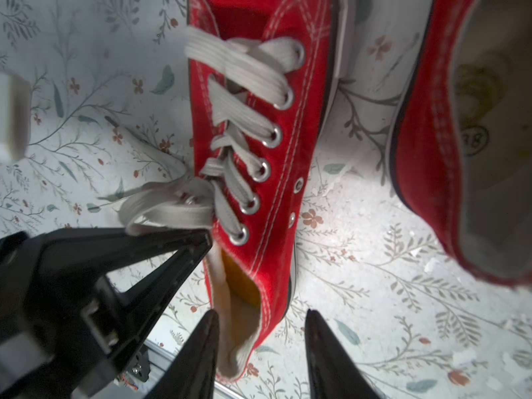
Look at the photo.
Query: How far across, left or right, is the shoe at column 490, row 157 from the jaws?
A. left: 11.0 cm
B. right: 11.0 cm
Result: B. right: 11.0 cm
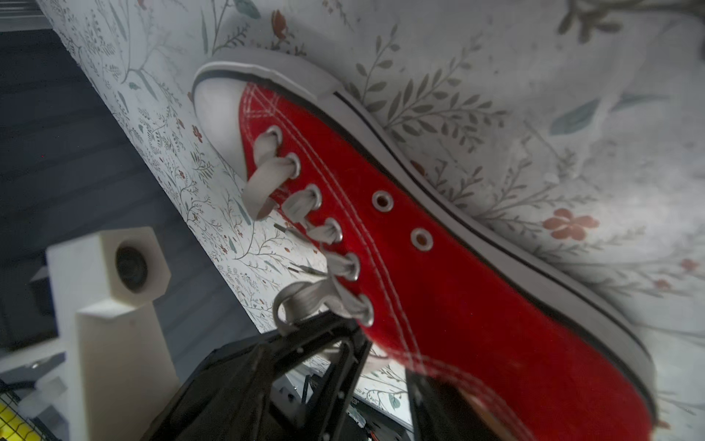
Query: How far across, left or right, is the shoe from the jaws?
Result: Right: 1.7 cm
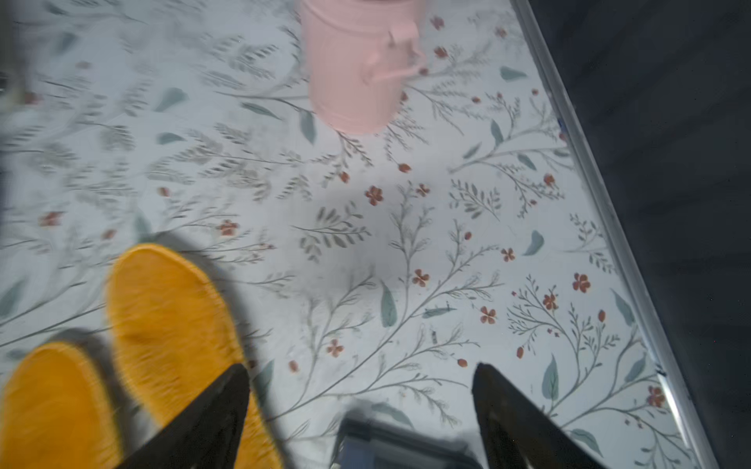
Query: How far across, left or right, is the fuzzy yellow-orange insole at column 176, row 344 from the jaws?
A. left: 13.8 cm
B. right: 13.8 cm
Result: A. left: 13.8 cm
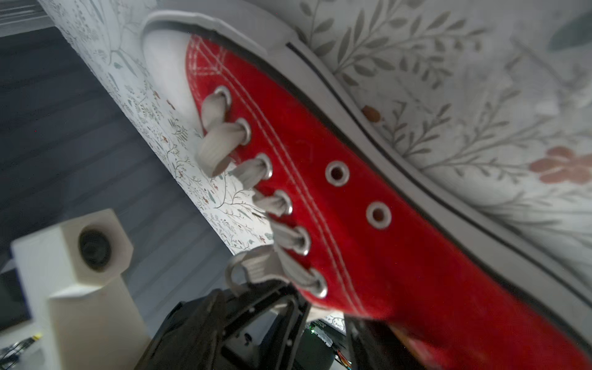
Query: How far across, left or right, is the shoe from the jaws?
Result: Left: 0.5 cm
